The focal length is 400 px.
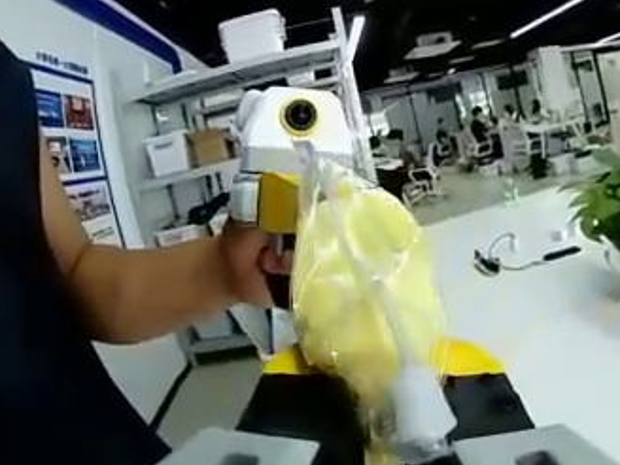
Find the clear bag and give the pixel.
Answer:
(369,303)

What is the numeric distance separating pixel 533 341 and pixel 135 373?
6.519ft

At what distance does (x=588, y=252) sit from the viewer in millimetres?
924

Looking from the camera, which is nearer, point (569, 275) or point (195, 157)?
point (569, 275)

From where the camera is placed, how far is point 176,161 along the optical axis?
229.1 centimetres

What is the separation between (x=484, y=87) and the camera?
5.179m

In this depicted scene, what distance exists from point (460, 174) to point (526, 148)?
1076 mm

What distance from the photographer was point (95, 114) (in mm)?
2066

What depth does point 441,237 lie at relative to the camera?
1.550 metres

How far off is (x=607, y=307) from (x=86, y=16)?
9.217 feet

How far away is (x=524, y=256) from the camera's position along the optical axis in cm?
108.0

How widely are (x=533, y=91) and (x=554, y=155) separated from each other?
3.342 ft

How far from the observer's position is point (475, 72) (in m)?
5.178

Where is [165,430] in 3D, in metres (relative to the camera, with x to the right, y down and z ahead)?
(-0.831, 1.107, 1.911)

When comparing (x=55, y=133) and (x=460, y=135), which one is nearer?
(x=55, y=133)

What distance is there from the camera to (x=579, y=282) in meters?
0.802

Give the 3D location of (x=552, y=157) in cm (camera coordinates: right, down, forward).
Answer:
(343.1, -97.3, 483.4)

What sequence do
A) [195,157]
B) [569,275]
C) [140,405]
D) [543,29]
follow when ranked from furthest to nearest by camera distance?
[543,29], [195,157], [140,405], [569,275]
